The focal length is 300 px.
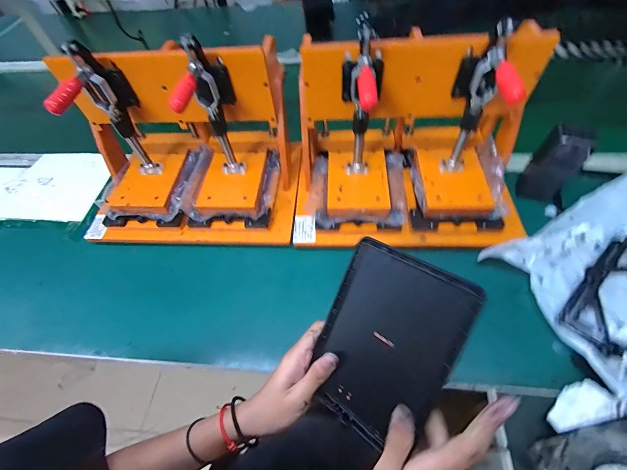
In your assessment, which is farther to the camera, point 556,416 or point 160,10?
point 160,10

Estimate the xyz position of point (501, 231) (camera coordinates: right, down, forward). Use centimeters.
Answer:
(30.1, -0.5, 48.5)

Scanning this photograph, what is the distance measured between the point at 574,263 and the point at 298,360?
1.450ft

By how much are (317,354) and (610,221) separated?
526mm

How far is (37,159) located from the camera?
2.389 ft

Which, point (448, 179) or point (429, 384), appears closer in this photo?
point (429, 384)

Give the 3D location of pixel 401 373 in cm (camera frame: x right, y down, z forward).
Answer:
(7.5, 11.8, 25.7)

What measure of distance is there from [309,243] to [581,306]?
15.91 inches

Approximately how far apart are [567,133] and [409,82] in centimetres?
25.2

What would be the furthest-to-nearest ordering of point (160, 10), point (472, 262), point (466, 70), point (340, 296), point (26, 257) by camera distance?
point (160, 10) > point (26, 257) > point (472, 262) > point (466, 70) > point (340, 296)

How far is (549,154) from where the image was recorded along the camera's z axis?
47.9 centimetres

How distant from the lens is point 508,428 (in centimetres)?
35.7

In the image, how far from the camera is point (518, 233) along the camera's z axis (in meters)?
0.479

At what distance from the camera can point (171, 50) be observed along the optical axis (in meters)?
0.465

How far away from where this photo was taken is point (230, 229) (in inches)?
20.97

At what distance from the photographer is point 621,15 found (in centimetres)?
85.2

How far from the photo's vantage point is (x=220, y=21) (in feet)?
4.295

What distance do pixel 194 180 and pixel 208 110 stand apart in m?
0.143

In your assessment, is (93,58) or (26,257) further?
(26,257)

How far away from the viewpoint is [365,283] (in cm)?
29.2

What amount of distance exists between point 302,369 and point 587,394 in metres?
0.346

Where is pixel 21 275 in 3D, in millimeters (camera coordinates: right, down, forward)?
(-532, 73, 552)

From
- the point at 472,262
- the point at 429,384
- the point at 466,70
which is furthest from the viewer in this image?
the point at 472,262
